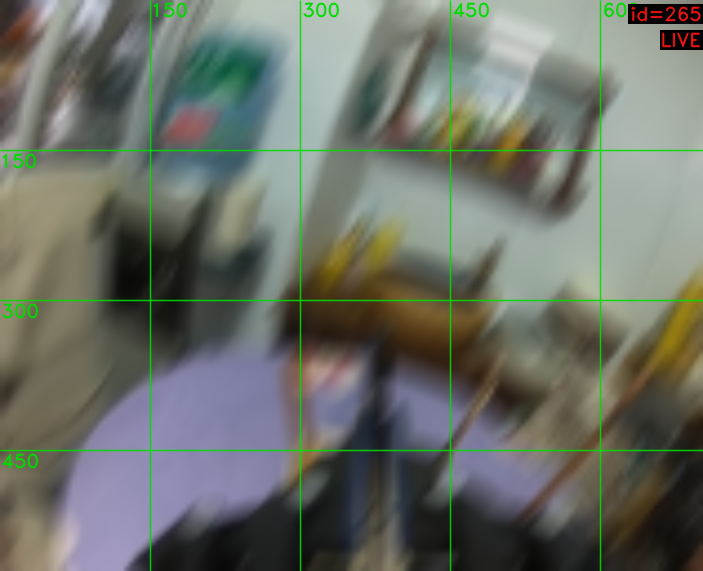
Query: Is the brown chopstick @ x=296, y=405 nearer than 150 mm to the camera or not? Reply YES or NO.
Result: NO.
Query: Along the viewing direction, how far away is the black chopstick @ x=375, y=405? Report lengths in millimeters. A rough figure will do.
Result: The scene depth at the black chopstick @ x=375, y=405 is 113 mm.
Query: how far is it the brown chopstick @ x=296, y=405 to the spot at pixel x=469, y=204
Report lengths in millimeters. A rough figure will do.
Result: As the crow flies, the brown chopstick @ x=296, y=405 to the spot at pixel x=469, y=204 is 1115 mm.
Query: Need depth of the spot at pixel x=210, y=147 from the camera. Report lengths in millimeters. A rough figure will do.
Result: The spot at pixel x=210, y=147 sits 767 mm from the camera.
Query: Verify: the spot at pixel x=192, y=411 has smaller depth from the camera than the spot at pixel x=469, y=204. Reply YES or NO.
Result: YES.
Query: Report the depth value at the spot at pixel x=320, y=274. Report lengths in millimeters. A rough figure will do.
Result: The depth of the spot at pixel x=320, y=274 is 1244 mm.
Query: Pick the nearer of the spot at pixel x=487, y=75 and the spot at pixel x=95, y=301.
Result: In the comparison between the spot at pixel x=487, y=75 and the spot at pixel x=95, y=301, the closer to the camera is the spot at pixel x=95, y=301.
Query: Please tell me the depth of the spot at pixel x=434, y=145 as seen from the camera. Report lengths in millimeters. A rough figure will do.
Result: The distance from the camera to the spot at pixel x=434, y=145 is 1105 mm.
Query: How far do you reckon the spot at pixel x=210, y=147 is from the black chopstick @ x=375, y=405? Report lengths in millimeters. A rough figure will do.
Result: Straight-line distance, the spot at pixel x=210, y=147 to the black chopstick @ x=375, y=405: 836 mm.
